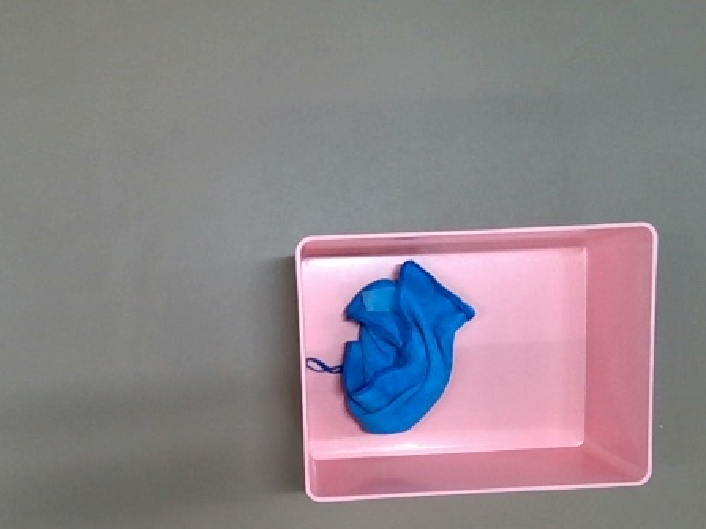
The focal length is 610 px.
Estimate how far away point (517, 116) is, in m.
0.619
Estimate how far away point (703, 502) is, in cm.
66.7
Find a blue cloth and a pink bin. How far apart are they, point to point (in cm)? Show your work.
Blue cloth: pixel (400, 367), depth: about 62.0 cm
Pink bin: pixel (466, 477), depth: about 59.6 cm
Offset across the image: about 12.3 cm
Depth offset = 62.0 - 59.6 = 2.4 cm
Total distance = sqrt(offset across the image^2 + depth offset^2) = sqrt(12.3^2 + 2.4^2) = 12.5 cm
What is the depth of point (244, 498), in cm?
66.7
